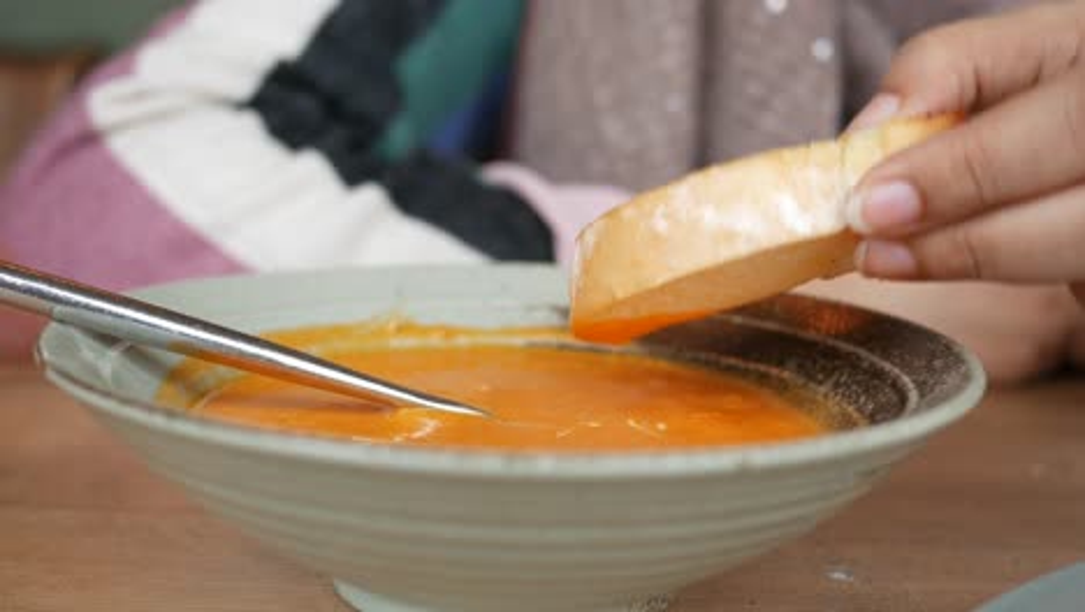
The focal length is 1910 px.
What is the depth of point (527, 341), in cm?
48.4
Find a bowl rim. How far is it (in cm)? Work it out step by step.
Pixel: (522, 460)
Edge pixels: (42, 369), (967, 411)
Size in pixels = sqrt((967 - 42)^2 + (411 - 369)^2) = 926 px
Real size ≈ 15.5 cm
Depth = focal length * real size / size in pixels = 1910 * 15.5 / 926 = 32.0 cm
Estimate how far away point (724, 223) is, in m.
0.39
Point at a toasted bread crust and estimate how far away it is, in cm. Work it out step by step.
Pixel: (729, 232)
Edge pixels: (571, 311), (956, 121)
Size in pixels = sqrt((956 - 571)^2 + (311 - 121)^2) = 429 px
Real size ≈ 8.8 cm
Depth = focal length * real size / size in pixels = 1910 * 8.8 / 429 = 39.2 cm
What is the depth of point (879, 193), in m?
0.38
